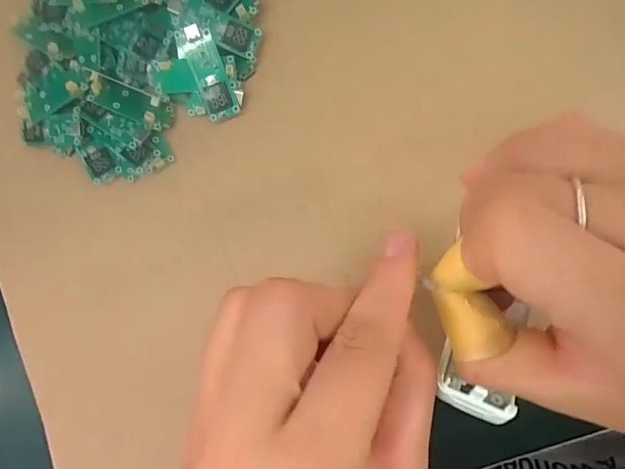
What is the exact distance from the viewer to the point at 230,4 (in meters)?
0.24

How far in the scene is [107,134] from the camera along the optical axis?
25.4 cm

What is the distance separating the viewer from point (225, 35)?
0.791ft

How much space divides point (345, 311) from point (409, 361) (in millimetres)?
25

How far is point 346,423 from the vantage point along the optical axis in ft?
0.33

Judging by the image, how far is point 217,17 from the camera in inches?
9.49

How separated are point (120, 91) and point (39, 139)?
6.3cm

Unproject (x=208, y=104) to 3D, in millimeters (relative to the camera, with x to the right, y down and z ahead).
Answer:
(-61, -76, 246)

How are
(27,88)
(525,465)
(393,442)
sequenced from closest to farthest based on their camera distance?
1. (393,442)
2. (525,465)
3. (27,88)

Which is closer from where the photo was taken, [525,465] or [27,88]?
[525,465]

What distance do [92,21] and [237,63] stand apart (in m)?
0.10

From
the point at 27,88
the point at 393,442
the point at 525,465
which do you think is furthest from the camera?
the point at 27,88

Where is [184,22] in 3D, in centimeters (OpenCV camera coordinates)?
(-7.2, -12.0, 23.8)

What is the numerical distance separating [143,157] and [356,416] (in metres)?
0.21

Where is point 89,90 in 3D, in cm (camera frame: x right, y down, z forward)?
(-13.6, -8.8, 25.7)

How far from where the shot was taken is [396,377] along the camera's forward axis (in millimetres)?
123

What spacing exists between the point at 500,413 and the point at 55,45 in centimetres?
31.7

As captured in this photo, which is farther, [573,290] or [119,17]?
[119,17]

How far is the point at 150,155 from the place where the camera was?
0.25 metres

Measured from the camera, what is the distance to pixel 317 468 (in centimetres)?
9.3

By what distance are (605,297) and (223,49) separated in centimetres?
22.5

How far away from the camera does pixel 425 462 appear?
124 mm

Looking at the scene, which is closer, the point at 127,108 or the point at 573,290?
the point at 573,290
